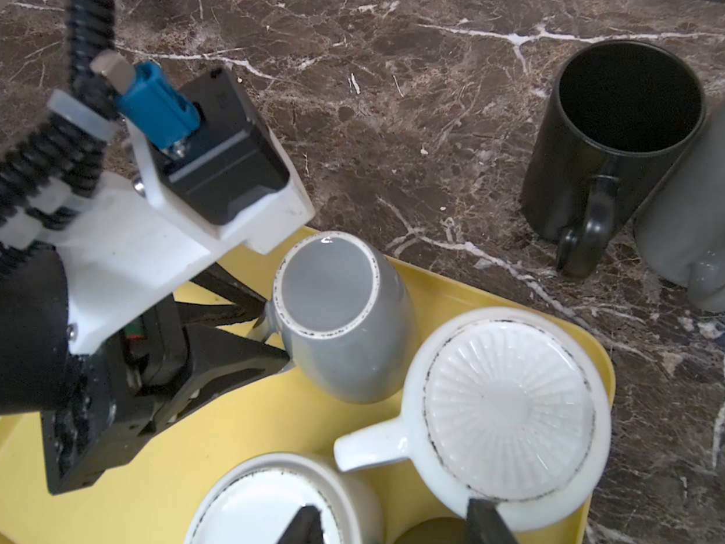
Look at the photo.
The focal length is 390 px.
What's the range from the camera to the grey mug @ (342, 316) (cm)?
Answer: About 18.1cm.
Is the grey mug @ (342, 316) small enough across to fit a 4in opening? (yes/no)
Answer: Yes.
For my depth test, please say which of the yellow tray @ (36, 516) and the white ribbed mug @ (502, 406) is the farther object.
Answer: The yellow tray.
